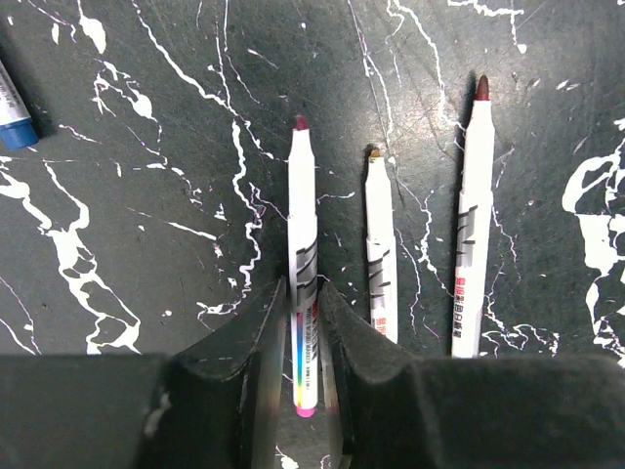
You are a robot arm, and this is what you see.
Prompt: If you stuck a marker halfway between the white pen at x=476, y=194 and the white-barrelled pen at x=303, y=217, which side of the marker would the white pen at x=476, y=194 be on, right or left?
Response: Right.

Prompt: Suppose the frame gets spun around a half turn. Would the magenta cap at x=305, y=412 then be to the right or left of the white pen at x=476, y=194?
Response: Right.

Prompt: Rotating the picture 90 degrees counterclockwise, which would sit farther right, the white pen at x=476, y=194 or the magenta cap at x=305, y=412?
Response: The magenta cap.

